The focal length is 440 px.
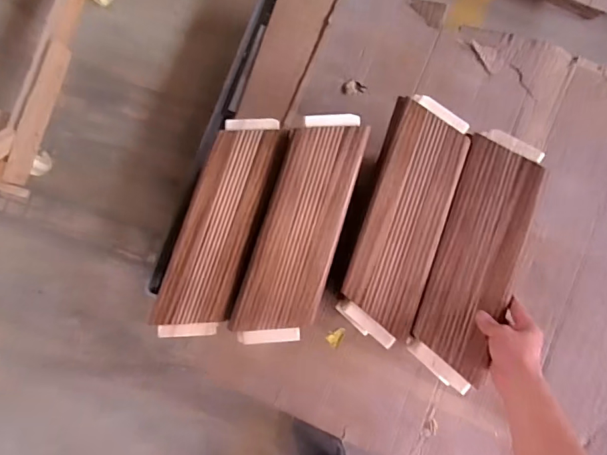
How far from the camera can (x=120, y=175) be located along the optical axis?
120.3 centimetres

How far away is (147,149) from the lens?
4.008 ft

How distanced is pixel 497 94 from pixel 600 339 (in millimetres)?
612

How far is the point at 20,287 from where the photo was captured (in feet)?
4.008

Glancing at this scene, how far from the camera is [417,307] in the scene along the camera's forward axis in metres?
0.671

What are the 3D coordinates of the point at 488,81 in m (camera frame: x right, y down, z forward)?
(0.443, -0.349, 1.045)

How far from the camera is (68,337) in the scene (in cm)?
118.5

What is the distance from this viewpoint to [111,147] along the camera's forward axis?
121.1 centimetres

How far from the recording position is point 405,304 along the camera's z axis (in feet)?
2.206

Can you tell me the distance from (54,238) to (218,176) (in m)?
0.746

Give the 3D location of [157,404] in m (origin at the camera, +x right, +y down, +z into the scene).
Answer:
(-0.393, 0.477, 1.176)

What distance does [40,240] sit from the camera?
1.217 meters

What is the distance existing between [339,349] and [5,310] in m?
0.948

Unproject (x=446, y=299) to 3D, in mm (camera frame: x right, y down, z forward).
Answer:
(216, 109, 661)

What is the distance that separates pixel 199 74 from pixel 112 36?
26.8cm

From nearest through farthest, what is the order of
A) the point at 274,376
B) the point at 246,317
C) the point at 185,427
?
the point at 246,317 < the point at 274,376 < the point at 185,427

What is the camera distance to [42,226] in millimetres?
1218

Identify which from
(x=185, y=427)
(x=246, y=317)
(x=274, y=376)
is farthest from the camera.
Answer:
(x=185, y=427)

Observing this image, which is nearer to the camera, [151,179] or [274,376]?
[274,376]

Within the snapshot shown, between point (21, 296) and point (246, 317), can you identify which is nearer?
point (246, 317)

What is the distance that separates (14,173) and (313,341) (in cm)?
80.7

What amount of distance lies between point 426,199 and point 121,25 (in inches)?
41.96

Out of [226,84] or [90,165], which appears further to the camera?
[90,165]
